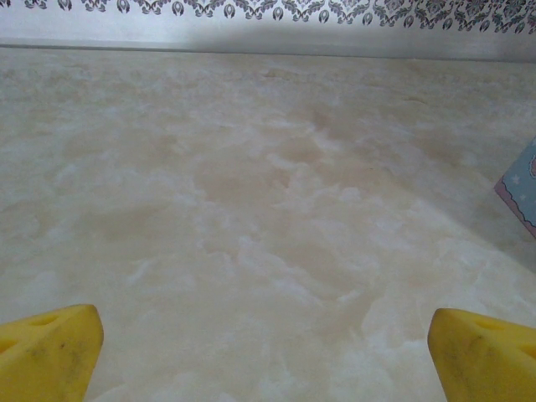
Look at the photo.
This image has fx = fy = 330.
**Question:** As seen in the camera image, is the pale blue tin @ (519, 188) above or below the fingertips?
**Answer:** above

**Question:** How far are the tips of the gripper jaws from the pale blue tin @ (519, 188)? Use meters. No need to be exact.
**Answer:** 0.25

